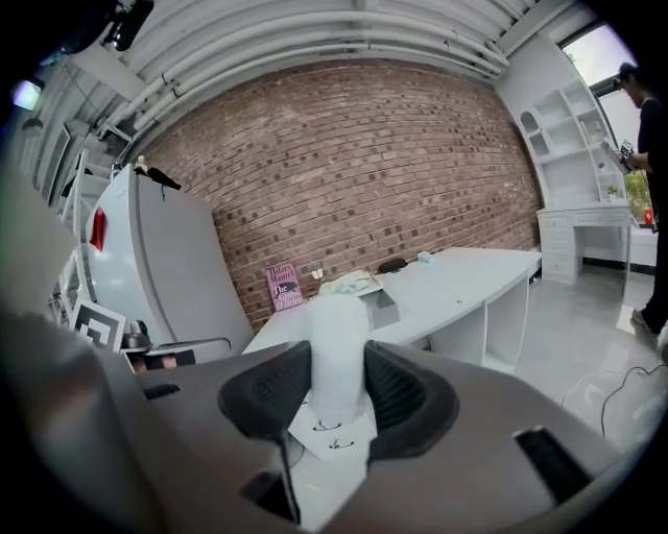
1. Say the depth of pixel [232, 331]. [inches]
27 in
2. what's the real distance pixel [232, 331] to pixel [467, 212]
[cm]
170 cm
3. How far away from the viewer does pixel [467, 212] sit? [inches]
37 in
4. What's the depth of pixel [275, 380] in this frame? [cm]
6 cm
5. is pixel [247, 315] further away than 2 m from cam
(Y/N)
N
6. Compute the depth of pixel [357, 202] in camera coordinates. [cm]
90 cm
